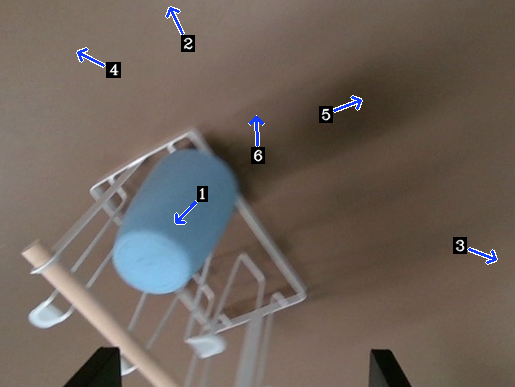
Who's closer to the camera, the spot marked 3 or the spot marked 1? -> The spot marked 1.
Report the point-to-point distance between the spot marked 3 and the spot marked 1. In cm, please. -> 32.8 cm.
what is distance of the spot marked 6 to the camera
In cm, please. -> 37.6 cm.
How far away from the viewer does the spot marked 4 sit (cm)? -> 36.8 cm.
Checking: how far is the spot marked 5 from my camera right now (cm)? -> 35.5 cm.
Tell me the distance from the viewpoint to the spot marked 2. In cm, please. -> 34.0 cm.
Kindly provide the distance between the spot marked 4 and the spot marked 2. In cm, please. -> 9.3 cm.
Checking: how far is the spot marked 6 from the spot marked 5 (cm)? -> 9.2 cm.
